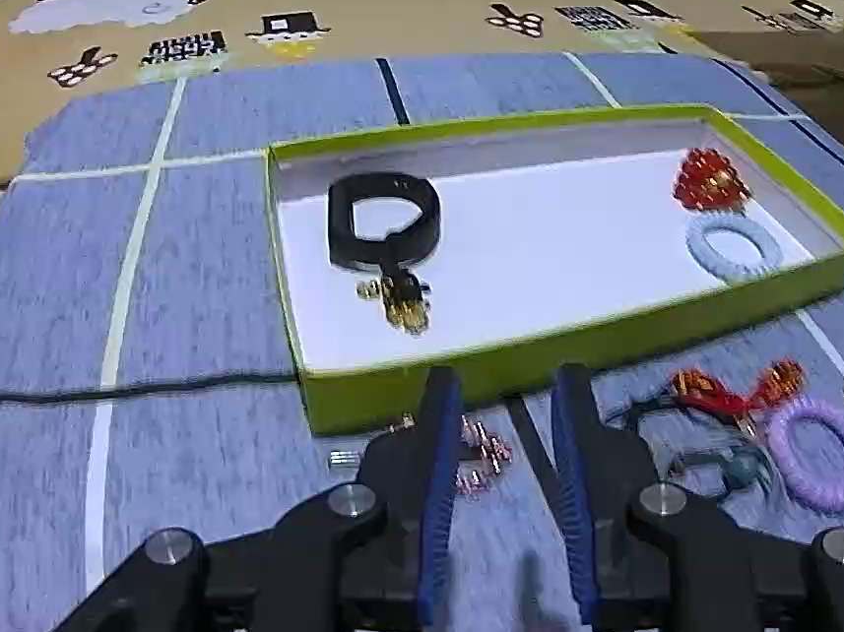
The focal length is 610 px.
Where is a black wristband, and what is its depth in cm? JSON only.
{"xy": [416, 239], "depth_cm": 26.6}
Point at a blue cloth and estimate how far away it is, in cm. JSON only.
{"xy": [17, 502], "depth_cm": 14.3}
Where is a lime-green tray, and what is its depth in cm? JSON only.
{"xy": [351, 395], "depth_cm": 18.8}
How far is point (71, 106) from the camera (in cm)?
35.7
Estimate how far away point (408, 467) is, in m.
0.09
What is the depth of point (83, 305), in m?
0.22
